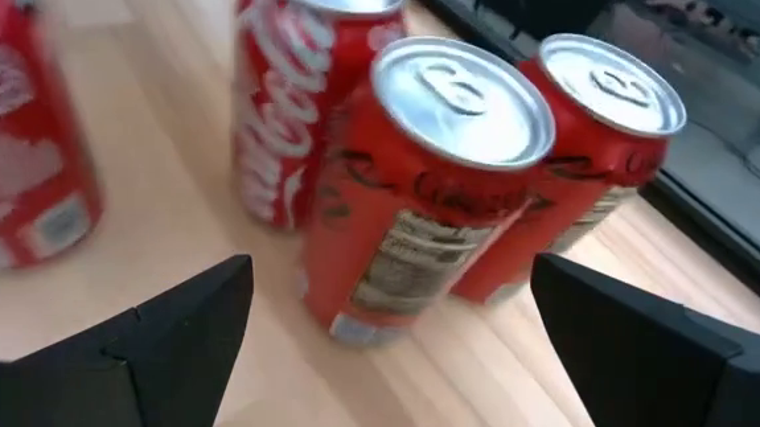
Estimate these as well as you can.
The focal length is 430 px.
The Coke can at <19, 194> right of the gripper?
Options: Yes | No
No
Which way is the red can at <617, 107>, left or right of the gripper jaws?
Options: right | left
right
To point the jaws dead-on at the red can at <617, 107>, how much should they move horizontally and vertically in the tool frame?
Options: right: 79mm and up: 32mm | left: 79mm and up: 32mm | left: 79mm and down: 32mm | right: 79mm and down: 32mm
right: 79mm and up: 32mm
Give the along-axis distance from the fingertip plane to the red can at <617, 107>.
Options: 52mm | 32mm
52mm
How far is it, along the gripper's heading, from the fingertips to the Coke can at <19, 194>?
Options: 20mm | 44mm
44mm
